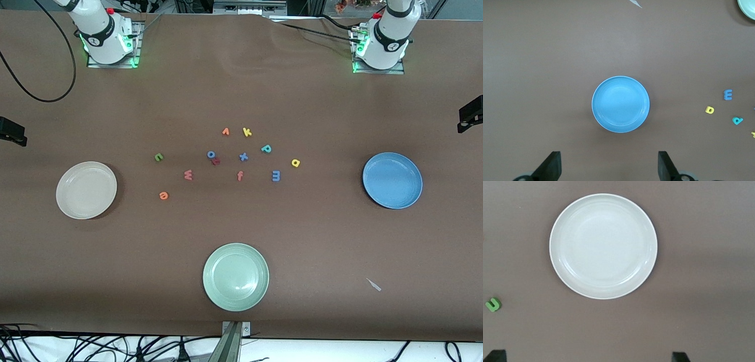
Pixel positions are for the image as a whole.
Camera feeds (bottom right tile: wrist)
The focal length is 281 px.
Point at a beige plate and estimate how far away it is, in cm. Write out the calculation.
Location: (603, 247)
Endpoints: (549, 246), (657, 246)
Span in pixels = 657 - 549 = 108 px
True span ≈ 20.0 cm
Depth = focal length · true span / span in pixels = 281 · 20.0 / 108 = 52.0 cm
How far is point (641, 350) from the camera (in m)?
0.582
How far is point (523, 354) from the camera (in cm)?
58.8
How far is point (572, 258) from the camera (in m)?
0.539
